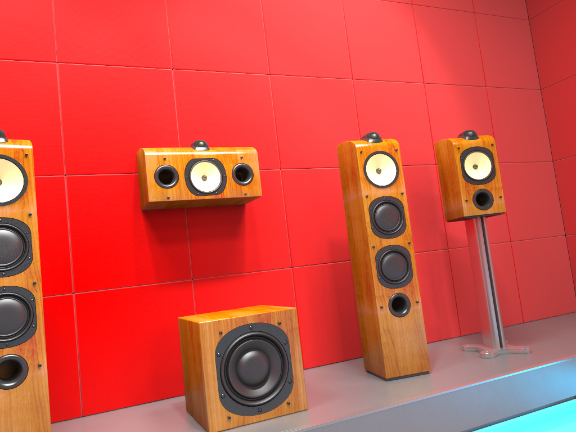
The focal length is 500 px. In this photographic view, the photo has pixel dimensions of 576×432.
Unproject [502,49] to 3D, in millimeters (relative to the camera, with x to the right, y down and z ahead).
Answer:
(1417, -1100, 3302)

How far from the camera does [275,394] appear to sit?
171 cm

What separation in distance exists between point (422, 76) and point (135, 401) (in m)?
2.35

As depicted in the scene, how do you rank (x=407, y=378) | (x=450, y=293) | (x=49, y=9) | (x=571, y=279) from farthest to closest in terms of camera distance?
(x=571, y=279) → (x=450, y=293) → (x=49, y=9) → (x=407, y=378)

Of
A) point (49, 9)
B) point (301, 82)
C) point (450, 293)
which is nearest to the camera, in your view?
point (49, 9)

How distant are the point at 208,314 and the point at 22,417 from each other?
0.71 m

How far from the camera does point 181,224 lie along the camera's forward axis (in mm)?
2290

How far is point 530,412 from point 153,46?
2.39 meters

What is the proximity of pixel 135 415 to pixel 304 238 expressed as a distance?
3.66 feet

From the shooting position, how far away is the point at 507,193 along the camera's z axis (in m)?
3.14

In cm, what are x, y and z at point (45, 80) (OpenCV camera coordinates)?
(-104, -58, 214)

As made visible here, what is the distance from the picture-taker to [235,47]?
2525mm

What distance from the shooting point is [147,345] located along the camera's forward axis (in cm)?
216

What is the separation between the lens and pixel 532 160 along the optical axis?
328 centimetres

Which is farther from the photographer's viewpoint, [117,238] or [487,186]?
[487,186]

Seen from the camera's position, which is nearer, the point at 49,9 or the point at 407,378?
the point at 407,378

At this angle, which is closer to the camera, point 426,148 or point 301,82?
point 301,82

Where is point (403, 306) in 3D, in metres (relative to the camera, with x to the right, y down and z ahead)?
(0.49, 0.38, 2.11)

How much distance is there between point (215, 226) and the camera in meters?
2.35

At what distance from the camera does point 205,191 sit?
212 centimetres

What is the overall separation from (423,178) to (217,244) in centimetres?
129

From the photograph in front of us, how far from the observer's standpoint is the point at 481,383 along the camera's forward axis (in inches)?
73.4

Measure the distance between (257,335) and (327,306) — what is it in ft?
2.82
